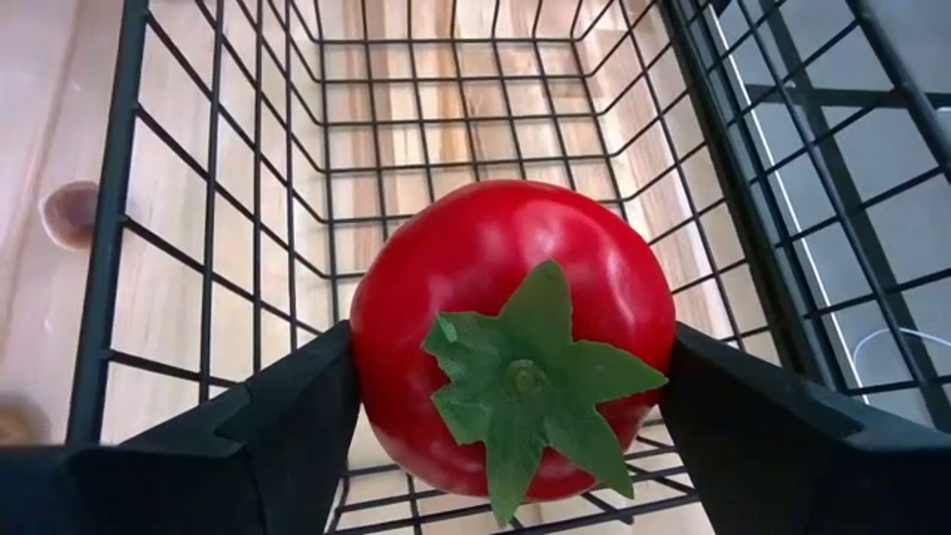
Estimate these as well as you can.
**Question:** If the end effector should aim straight at the green star-shaped leaf cap seen at 511,335, what in-plane move is needed?
**Answer:** 0.2 inches left; 0.6 inches up

**Question:** Looking at this photo, what's the depth of the green star-shaped leaf cap seen at 511,335?
**Answer:** Around 3.2 inches

